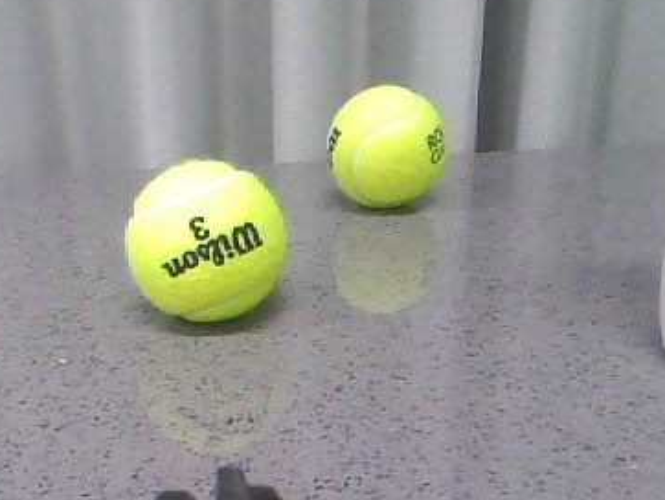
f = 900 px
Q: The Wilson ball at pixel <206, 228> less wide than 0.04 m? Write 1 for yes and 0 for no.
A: 0
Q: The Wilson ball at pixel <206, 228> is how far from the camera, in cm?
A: 35.3
